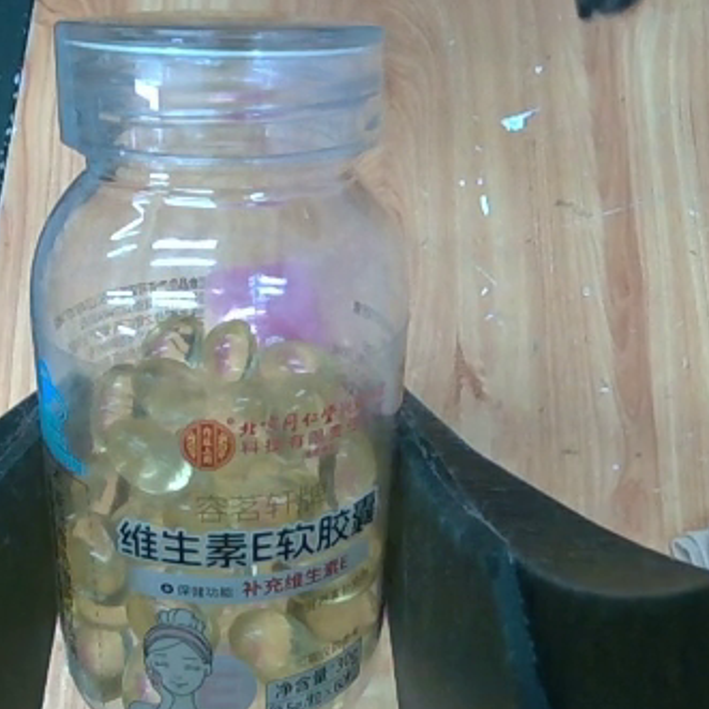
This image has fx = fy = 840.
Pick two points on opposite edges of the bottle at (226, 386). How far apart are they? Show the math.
Real span: about 4.6 cm
Edges: (39, 386), (401, 386)
Span in the image = 401 - 39 = 362 px
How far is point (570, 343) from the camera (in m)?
0.327
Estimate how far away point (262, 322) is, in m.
0.091
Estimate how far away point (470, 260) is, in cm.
34.2
